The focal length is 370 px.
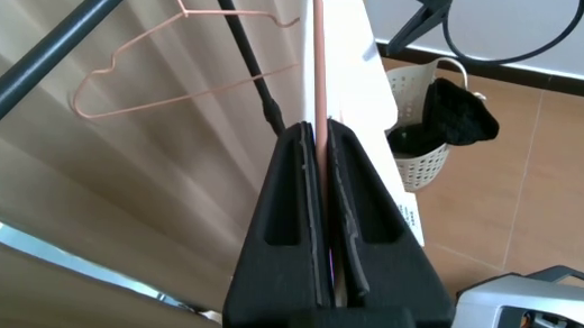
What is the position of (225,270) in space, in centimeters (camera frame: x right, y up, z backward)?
(-22.7, -35.8, -125.3)

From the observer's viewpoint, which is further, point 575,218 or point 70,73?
point 575,218

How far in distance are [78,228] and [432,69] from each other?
1.168 metres

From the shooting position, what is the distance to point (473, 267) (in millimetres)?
1270

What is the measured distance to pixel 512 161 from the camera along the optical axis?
4.664 ft

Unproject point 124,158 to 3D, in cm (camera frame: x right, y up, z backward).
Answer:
(-32.9, 1.1, -71.4)

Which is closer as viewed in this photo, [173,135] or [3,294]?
[3,294]

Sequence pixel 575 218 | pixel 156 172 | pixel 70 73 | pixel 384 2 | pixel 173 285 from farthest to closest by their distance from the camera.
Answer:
pixel 384 2 → pixel 575 218 → pixel 173 285 → pixel 156 172 → pixel 70 73

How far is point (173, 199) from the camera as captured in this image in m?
0.890

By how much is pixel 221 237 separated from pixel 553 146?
128.5cm

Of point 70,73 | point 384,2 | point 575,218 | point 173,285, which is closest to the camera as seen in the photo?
point 70,73

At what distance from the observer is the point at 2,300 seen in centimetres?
57.4

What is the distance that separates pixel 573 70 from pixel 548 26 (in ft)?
0.726

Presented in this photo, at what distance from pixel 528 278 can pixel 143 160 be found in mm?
1024

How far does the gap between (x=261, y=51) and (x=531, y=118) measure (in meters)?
1.173

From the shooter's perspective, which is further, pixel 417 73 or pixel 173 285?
pixel 417 73

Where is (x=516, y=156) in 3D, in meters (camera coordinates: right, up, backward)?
(0.871, 0.030, -1.425)

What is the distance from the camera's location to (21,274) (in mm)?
585

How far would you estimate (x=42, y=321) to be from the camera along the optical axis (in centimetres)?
65.3

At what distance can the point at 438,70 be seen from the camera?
140.5 cm

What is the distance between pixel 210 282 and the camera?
1189 millimetres

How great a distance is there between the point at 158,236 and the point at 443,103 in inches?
37.04

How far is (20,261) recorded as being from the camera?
575 millimetres
